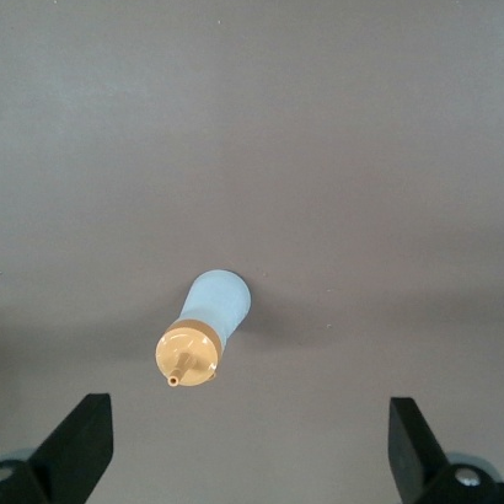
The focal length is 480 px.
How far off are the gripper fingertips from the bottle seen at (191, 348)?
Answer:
The bottle seen at (191, 348) is 0.241 metres away.
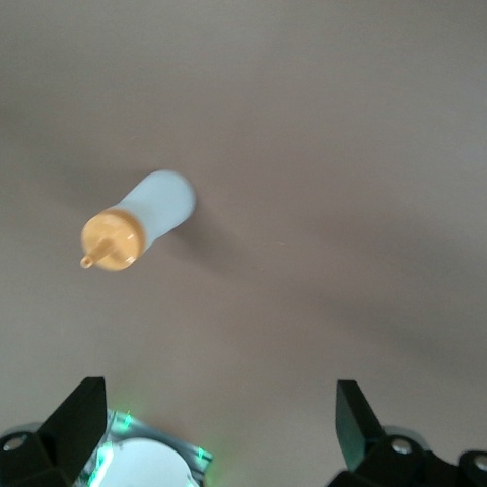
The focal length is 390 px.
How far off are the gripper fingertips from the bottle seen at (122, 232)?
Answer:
The bottle seen at (122, 232) is 0.215 metres away.
